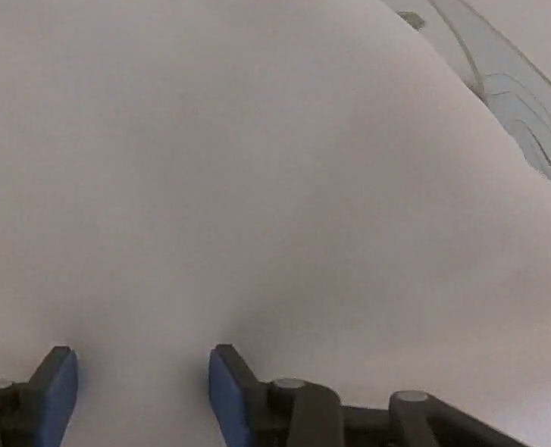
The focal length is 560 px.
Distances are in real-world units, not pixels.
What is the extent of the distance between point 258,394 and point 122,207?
0.08 metres

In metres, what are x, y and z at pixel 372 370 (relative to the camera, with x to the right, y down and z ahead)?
(0.027, 0.038, 0.144)

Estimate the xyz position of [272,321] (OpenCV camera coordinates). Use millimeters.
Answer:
(0, 26, 149)

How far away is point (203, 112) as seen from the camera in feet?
0.54

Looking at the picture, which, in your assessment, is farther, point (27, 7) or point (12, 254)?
point (27, 7)

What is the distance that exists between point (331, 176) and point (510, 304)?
0.208 feet

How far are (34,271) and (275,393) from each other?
0.274 feet

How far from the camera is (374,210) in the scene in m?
0.16

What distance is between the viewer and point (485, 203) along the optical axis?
0.16 m

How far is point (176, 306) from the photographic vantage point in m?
0.15

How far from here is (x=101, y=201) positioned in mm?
155

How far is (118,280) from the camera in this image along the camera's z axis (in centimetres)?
14.8

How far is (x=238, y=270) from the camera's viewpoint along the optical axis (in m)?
0.15

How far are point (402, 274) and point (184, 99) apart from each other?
0.269 feet

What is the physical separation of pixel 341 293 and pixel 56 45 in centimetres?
12.7

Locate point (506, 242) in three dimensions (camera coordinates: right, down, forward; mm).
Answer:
(68, 5, 154)

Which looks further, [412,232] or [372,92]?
[372,92]

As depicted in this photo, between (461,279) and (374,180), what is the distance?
0.123 feet

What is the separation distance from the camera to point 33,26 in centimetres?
19.4

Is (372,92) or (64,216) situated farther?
(372,92)

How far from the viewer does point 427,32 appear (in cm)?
27.0
